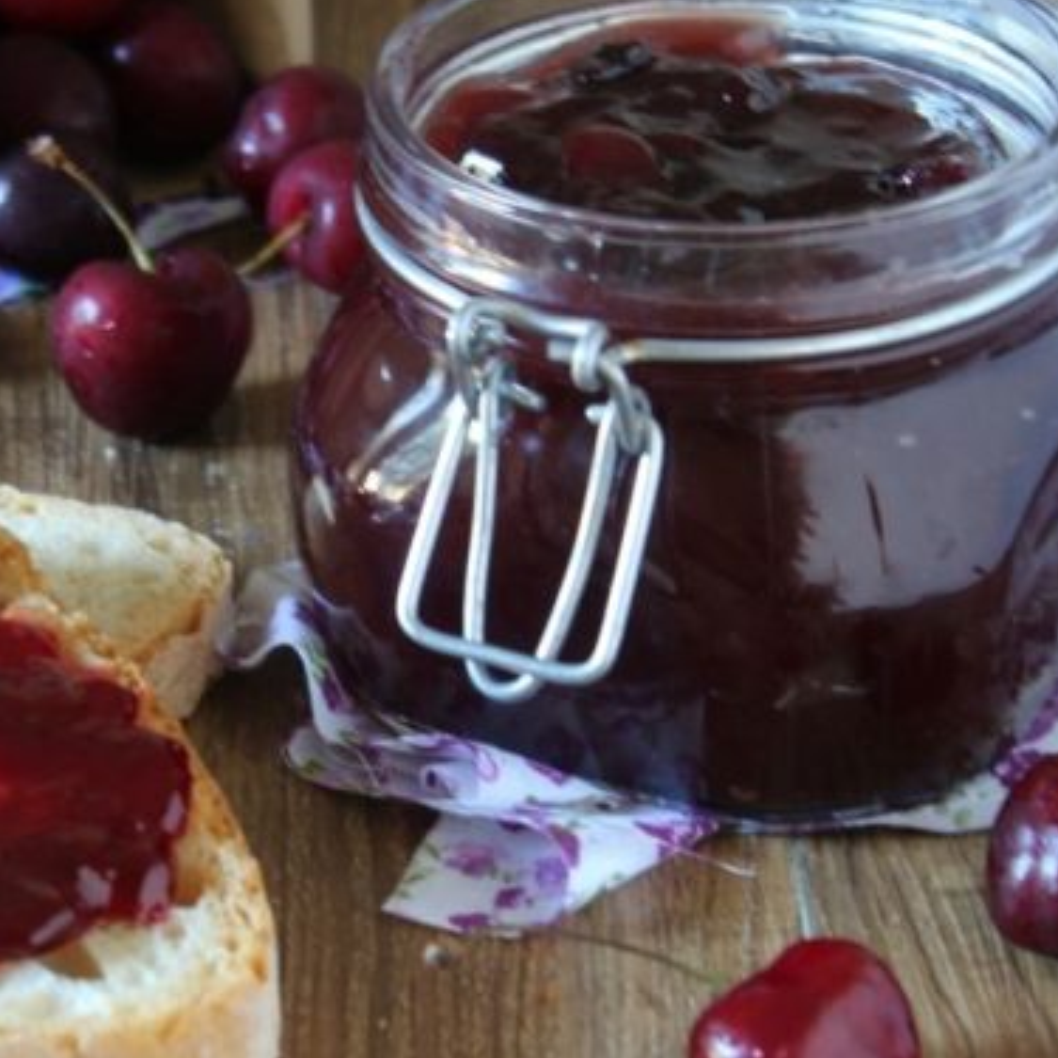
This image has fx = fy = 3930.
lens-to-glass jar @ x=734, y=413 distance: 16.8 inches
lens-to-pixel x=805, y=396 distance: 16.8 inches
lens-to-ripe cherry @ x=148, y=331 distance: 20.8 inches
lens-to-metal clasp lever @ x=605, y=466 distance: 16.5 inches
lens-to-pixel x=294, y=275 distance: 23.2 inches
